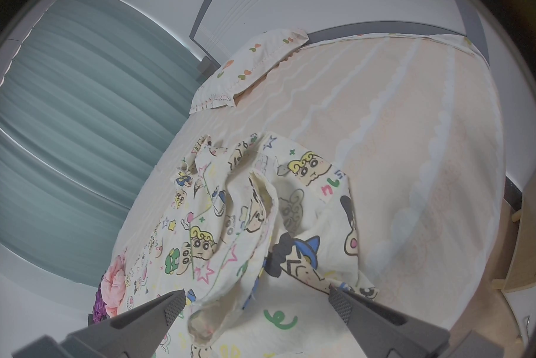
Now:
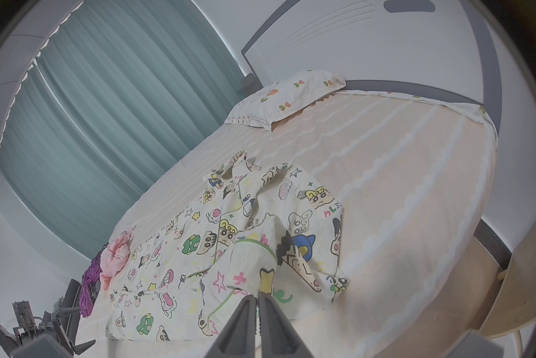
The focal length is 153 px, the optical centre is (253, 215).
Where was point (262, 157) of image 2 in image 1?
[229, 137]
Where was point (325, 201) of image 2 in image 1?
[319, 172]
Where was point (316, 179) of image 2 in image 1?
[299, 143]
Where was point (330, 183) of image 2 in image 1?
[319, 144]
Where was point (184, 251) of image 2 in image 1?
[167, 271]
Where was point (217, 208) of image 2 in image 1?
[190, 211]
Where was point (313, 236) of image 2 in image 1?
[316, 235]
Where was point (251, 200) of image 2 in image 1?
[220, 194]
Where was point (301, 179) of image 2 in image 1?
[279, 149]
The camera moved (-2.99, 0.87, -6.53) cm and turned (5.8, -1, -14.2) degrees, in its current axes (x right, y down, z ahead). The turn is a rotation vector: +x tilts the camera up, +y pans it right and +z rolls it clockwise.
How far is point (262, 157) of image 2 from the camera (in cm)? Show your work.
In image 1: (229, 137)
Lens distortion: too large to triangulate
Depth ~ 38.5 cm
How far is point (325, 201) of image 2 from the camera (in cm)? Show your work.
In image 1: (319, 172)
Lens distortion: small
Corrected for the turn = (319, 172) rotated by (-5.8, 1, 14.2) degrees = (328, 205)
Parallax in y = 205 - 201 = 4 px, too small to triangulate
Depth ~ 19.7 cm
